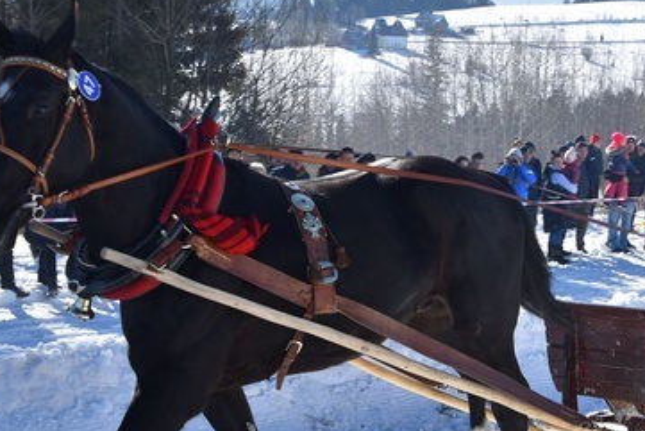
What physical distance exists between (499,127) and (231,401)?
156 feet

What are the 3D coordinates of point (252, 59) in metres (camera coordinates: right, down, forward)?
(-1.22, -2.75, 19.83)

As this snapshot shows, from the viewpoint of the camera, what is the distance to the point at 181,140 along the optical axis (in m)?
4.83

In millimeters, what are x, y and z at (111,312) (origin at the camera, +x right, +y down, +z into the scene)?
(-2120, 976, 11334)

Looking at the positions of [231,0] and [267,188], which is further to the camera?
[231,0]

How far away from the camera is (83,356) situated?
8.46 metres

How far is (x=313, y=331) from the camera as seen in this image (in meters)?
4.77

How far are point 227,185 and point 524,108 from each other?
158ft

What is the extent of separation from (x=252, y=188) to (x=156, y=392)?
1084mm

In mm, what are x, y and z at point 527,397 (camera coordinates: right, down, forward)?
(1045, 927, 5562)

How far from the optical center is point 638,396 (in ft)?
20.1

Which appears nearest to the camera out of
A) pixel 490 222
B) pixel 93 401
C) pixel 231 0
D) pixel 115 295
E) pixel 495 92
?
pixel 115 295

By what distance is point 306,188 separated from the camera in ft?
17.6

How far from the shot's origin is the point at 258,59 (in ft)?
68.9

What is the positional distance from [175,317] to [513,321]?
2.16 m

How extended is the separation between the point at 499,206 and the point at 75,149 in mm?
2480

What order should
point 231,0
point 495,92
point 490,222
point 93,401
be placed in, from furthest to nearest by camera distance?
point 495,92 → point 231,0 → point 93,401 → point 490,222

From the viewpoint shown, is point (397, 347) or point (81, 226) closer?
point (81, 226)

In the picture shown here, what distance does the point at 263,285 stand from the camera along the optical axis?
4.75m

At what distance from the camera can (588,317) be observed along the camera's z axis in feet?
20.8

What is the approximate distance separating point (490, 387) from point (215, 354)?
155cm

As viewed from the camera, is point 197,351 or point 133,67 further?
point 133,67

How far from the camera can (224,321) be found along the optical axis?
4682mm
